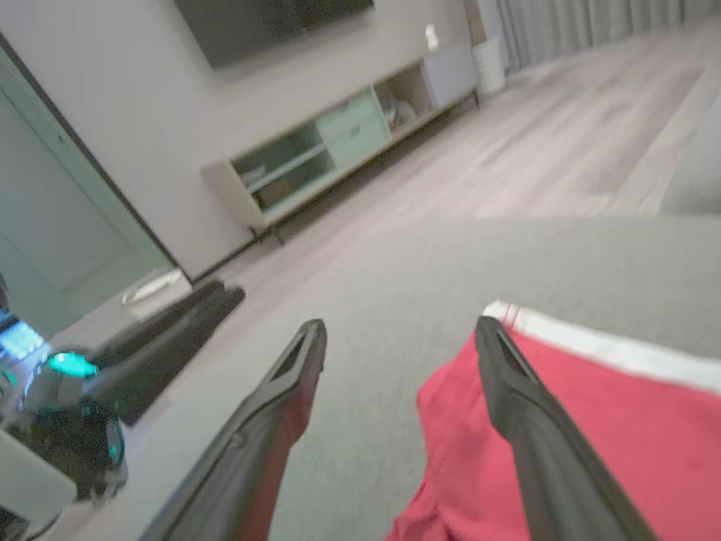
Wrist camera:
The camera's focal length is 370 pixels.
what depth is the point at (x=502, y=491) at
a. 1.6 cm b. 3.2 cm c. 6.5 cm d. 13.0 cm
d

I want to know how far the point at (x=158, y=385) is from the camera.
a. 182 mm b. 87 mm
a

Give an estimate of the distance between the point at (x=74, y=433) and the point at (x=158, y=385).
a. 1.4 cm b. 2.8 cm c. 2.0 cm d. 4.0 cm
d

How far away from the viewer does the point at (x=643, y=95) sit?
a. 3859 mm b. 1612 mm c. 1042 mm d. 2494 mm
b

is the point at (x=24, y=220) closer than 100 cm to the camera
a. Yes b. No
b

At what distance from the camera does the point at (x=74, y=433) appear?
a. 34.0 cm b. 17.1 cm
b

